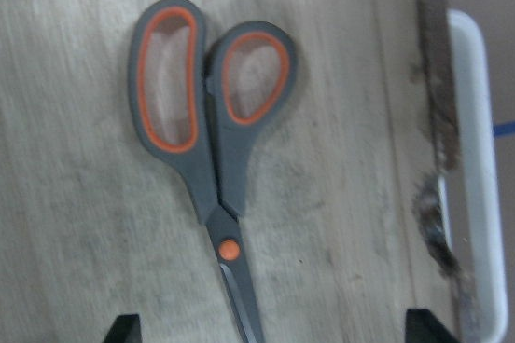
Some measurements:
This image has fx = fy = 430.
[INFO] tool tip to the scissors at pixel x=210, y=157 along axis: 5.0 cm
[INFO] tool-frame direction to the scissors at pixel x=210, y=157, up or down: up
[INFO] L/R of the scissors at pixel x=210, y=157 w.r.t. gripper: left
